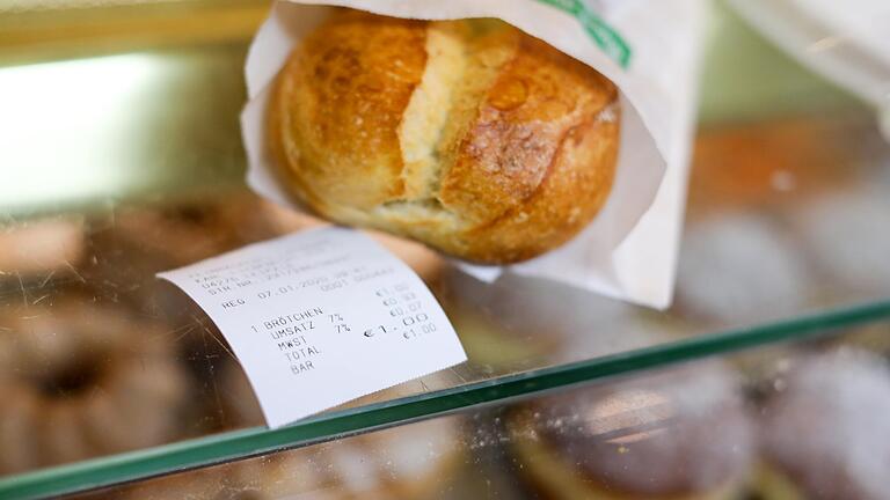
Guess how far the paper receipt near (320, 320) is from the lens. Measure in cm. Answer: 35
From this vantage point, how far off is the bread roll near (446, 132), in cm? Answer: 39
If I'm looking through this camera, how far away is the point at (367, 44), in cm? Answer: 39
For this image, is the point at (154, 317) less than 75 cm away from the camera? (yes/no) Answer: yes
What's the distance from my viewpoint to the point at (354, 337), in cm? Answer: 35
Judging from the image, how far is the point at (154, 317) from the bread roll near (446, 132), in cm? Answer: 10
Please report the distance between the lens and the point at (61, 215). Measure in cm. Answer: 40
